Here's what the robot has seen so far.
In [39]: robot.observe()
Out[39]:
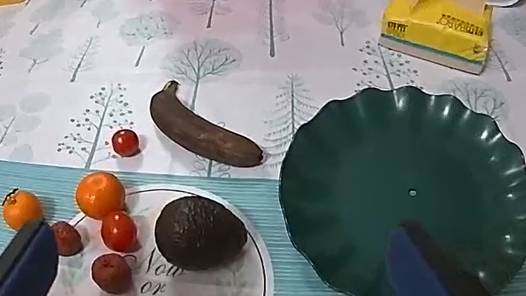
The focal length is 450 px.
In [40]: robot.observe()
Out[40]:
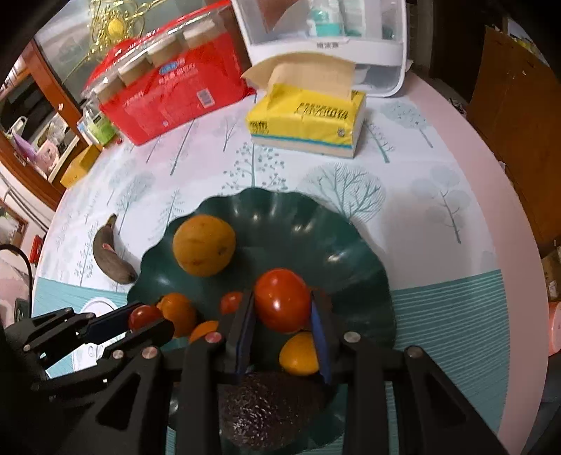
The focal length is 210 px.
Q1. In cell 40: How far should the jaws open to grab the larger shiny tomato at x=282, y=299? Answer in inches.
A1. 1.2

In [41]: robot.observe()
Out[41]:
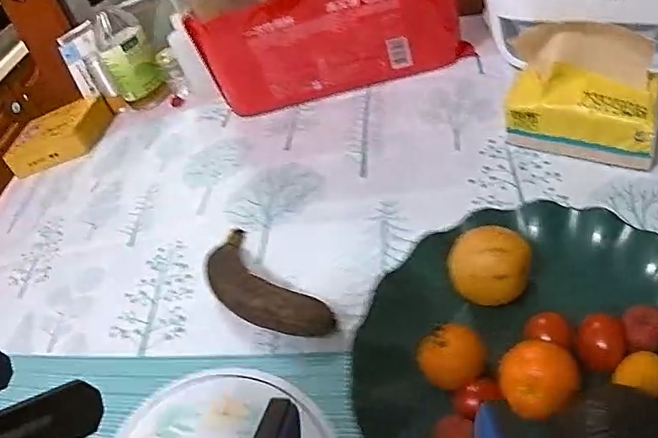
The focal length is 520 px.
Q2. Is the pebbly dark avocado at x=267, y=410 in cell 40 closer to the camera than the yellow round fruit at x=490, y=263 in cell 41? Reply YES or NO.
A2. YES.

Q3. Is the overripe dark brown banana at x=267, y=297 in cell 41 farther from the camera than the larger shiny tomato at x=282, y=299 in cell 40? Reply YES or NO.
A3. YES.

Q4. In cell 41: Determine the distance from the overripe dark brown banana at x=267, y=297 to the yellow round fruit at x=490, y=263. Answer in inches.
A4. 6.1

